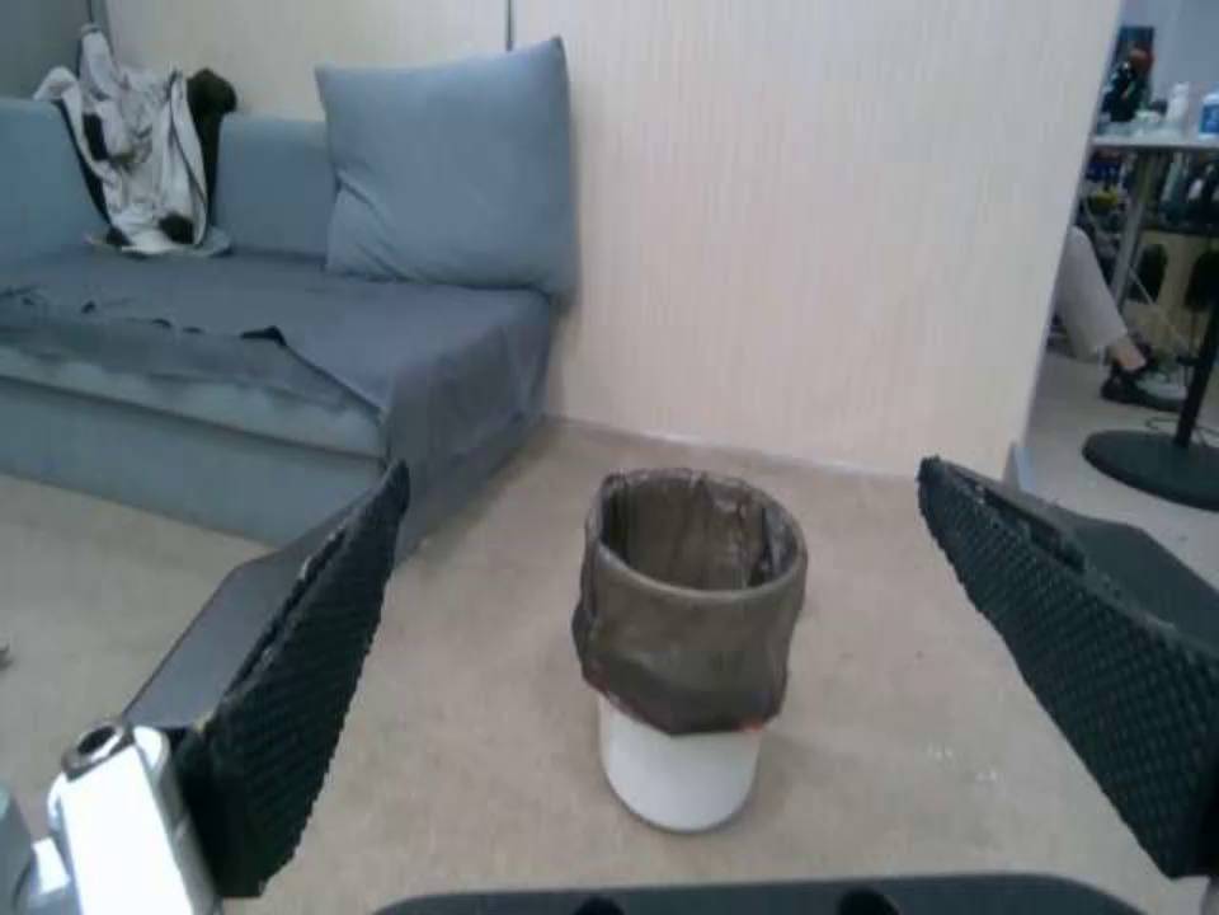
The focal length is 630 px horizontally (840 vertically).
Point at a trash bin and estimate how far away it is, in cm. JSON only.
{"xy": [696, 561], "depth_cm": 83.6}
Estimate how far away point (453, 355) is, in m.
1.14
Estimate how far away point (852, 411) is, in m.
1.59
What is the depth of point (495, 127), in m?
1.46
